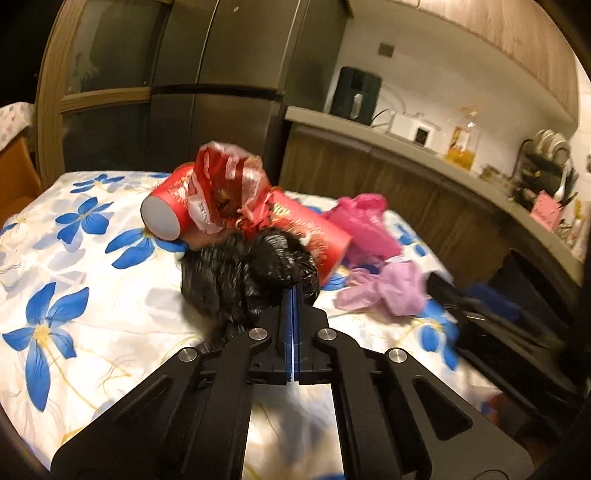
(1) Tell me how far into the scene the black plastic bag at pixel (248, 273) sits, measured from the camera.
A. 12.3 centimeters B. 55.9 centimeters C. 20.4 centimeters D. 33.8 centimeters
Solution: A
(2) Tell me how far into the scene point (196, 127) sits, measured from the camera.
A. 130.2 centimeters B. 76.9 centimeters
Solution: B
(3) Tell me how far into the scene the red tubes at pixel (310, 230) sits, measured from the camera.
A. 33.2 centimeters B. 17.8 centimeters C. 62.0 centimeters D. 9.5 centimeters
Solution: B
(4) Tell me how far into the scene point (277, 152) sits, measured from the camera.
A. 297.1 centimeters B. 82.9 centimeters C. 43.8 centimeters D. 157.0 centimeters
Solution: B
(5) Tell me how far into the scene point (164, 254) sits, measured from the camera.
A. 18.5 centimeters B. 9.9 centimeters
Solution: A
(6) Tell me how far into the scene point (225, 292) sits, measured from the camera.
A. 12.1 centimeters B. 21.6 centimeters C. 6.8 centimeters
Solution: A
